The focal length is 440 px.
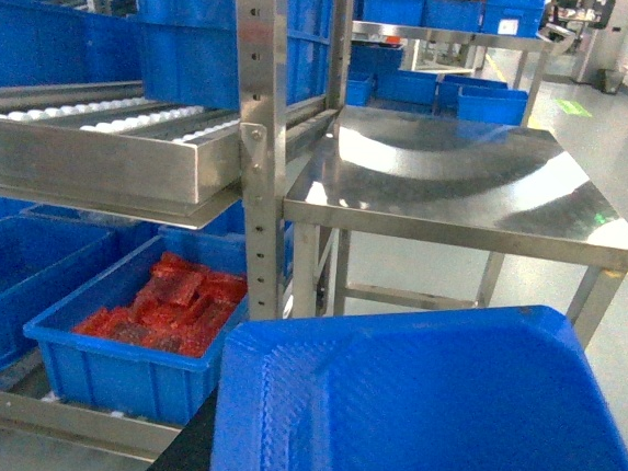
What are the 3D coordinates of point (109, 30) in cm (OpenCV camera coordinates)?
(-48.4, -48.7, 109.4)

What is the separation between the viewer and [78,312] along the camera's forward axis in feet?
3.04

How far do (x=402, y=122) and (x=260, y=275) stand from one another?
62.3 centimetres

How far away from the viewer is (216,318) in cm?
105.6

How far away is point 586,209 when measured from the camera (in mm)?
730

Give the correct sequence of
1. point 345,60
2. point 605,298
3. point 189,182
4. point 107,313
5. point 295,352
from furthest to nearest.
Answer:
point 345,60
point 107,313
point 605,298
point 189,182
point 295,352

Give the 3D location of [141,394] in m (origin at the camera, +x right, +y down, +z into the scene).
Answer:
(-0.318, 0.296, 0.822)

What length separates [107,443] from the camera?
0.86 m

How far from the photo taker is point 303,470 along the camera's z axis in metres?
0.07

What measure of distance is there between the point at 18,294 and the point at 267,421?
105.5 centimetres

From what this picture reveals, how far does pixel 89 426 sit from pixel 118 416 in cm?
7.2

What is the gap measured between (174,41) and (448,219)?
2.278 feet

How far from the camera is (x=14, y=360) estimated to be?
0.96 metres

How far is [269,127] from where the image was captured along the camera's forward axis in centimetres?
60.7

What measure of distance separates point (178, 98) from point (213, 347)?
567 millimetres

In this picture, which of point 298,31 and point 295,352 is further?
point 298,31

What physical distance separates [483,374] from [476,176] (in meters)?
0.82

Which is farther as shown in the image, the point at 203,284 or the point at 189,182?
the point at 203,284

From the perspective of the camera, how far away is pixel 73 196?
56.5 cm

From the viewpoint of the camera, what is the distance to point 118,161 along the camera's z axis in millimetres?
529

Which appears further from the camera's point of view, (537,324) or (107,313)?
(107,313)

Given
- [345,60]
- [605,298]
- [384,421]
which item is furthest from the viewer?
[345,60]

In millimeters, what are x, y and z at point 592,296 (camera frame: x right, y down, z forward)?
(437, 96, 672)
